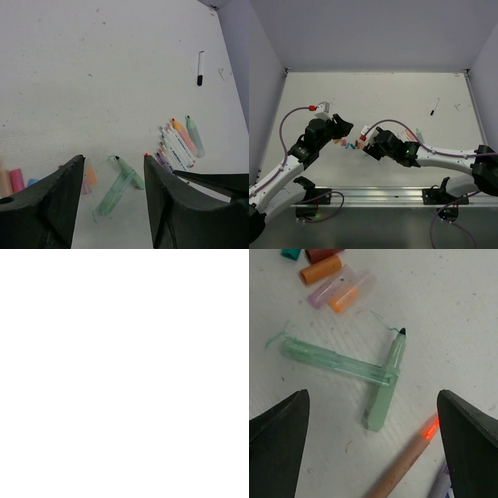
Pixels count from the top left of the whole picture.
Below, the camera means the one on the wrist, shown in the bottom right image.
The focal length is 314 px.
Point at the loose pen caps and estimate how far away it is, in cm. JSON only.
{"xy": [321, 269], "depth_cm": 23.1}
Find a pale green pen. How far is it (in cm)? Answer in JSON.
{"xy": [387, 379], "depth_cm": 24.8}
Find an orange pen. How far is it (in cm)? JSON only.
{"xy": [393, 475], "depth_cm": 24.0}
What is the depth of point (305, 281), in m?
0.230
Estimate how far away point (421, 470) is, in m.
0.252
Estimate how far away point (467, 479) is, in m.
0.099
